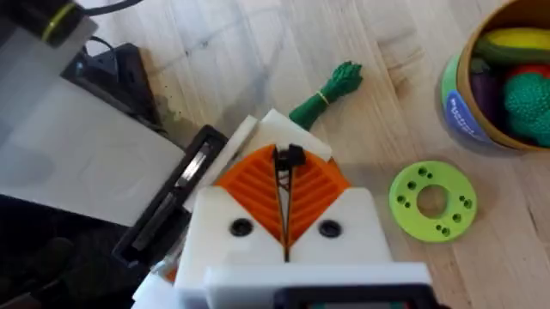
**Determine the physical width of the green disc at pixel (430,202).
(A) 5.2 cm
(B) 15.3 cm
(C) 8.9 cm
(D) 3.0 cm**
(C)

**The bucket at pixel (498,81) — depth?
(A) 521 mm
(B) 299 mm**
(B)

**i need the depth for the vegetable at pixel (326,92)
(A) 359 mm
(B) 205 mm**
(A)

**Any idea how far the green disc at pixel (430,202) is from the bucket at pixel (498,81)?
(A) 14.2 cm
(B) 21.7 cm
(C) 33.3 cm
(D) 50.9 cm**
(A)

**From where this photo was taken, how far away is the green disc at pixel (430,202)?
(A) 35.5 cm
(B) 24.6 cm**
(A)

